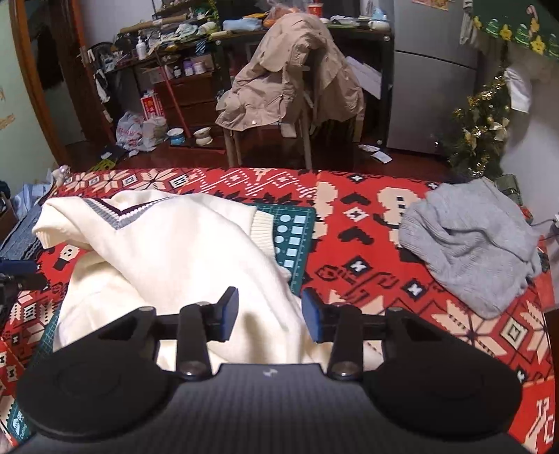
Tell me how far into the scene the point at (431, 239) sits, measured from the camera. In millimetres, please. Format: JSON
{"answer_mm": 258}
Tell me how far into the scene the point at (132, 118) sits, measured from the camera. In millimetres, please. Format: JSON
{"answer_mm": 1907}
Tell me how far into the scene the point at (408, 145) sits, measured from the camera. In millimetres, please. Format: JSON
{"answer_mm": 1319}
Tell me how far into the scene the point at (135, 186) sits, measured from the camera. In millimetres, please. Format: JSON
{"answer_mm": 441}
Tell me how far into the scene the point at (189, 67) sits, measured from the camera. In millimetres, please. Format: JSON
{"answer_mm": 1495}
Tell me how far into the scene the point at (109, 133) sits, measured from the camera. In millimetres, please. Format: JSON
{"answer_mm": 1840}
